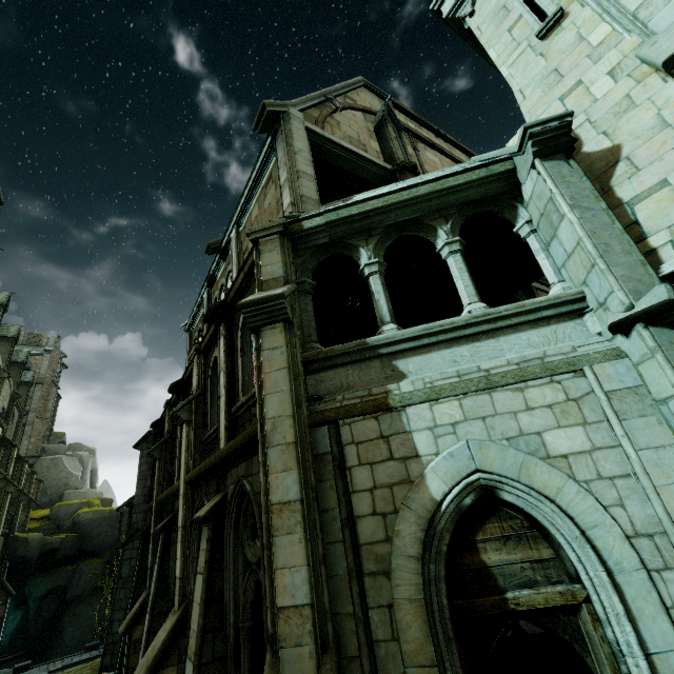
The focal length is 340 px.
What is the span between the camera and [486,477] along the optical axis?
3.87 metres

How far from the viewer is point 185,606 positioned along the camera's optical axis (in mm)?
7039

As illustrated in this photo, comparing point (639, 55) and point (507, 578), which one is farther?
point (639, 55)

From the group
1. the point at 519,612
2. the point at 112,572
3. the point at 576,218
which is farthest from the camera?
the point at 112,572

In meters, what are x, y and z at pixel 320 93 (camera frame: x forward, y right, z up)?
(11.52, -0.56, 8.33)

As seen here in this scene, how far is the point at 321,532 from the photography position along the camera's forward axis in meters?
3.94

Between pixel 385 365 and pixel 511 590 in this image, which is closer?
pixel 511 590

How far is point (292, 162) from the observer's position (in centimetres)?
897

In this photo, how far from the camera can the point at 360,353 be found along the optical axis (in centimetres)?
505

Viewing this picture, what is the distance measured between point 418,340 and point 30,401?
5574 centimetres

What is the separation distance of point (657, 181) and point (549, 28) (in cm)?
408

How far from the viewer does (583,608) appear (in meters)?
3.36

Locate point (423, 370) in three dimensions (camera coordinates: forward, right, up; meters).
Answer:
(4.84, 1.25, -0.48)

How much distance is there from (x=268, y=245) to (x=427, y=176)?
3780mm

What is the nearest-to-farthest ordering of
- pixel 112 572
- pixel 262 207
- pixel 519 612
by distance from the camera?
pixel 519 612 < pixel 262 207 < pixel 112 572

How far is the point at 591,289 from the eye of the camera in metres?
4.47

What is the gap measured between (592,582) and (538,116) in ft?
23.6

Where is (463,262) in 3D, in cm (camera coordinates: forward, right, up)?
(558, 210, 123)

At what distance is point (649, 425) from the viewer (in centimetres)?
376

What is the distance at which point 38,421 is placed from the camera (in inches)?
1668

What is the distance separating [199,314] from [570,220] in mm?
16448

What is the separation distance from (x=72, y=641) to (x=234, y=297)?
3815cm
